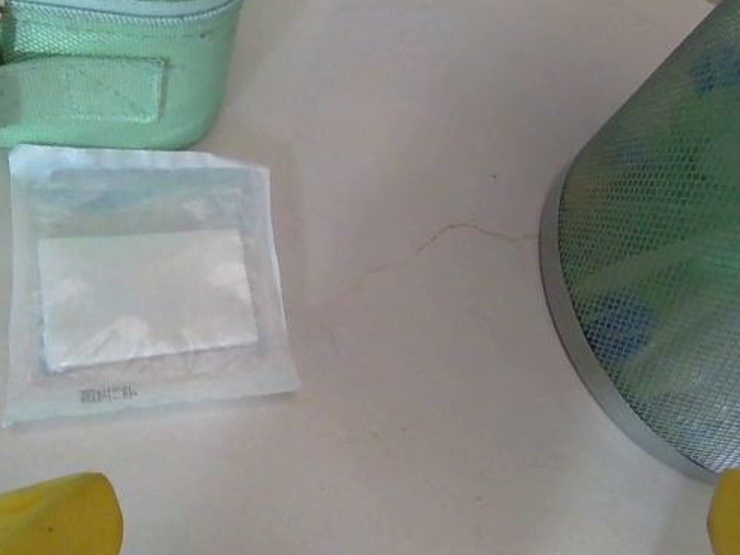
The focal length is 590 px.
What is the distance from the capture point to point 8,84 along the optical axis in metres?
0.190

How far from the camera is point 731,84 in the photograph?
0.203 m

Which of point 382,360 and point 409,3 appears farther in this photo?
point 409,3

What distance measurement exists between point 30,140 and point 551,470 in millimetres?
251

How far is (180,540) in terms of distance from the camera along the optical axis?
201mm

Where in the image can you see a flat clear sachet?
[147,291]

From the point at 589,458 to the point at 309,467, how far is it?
132 mm

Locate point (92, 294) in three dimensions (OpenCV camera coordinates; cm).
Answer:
(-10.1, 0.6, 22.0)

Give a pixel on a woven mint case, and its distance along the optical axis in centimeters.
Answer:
(87, 14), 17.6 centimeters

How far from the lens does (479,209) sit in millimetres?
304

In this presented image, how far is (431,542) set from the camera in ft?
0.749

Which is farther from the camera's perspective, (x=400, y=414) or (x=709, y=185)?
(x=400, y=414)

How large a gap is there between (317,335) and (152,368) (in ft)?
0.213

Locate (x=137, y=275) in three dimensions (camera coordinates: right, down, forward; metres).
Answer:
(-0.088, -0.001, 0.229)

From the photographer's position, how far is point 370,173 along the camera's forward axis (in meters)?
0.289

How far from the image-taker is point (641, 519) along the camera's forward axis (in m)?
0.263

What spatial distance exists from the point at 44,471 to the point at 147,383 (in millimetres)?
41

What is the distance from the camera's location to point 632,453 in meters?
0.276

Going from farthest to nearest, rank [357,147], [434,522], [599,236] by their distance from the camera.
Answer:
[357,147]
[599,236]
[434,522]
